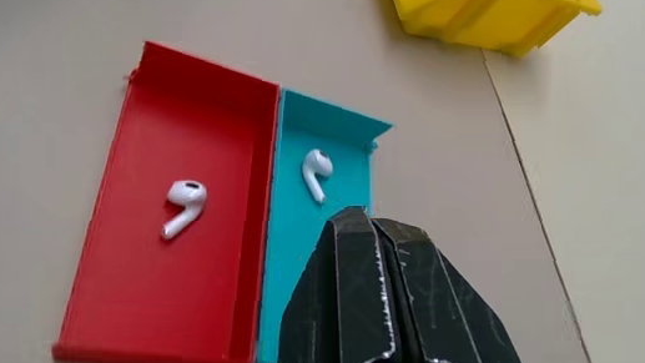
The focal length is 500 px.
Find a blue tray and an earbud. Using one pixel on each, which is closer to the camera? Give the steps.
Blue tray: at (310, 122), depth ≈ 28.9 cm
Earbud: at (187, 193), depth ≈ 23.6 cm
Comparison: 23.6 < 28.9
Answer: earbud
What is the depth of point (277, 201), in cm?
26.8
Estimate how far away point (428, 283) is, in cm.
6.8
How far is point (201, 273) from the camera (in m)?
0.23
